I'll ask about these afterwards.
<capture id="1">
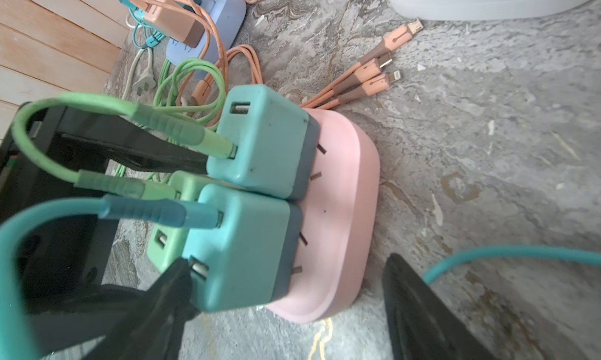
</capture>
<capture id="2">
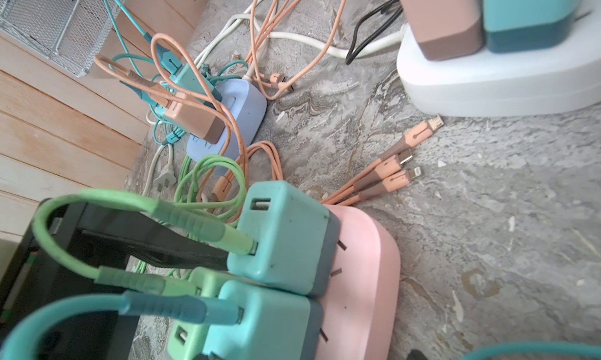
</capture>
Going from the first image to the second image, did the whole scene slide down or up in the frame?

down

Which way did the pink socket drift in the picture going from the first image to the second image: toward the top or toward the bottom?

toward the bottom

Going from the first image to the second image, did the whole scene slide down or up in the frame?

down

